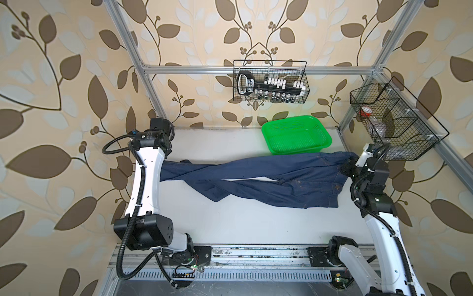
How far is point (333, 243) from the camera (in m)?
0.68
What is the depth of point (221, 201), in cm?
90.6
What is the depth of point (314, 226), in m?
0.87
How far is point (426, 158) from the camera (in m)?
0.69
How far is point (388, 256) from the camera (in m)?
0.43
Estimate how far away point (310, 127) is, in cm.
118.2
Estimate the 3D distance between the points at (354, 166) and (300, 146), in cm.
48.5
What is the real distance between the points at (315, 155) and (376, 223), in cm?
35.7
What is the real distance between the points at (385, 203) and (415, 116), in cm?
42.1
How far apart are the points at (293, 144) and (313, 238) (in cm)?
53.5
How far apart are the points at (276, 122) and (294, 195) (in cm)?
48.1
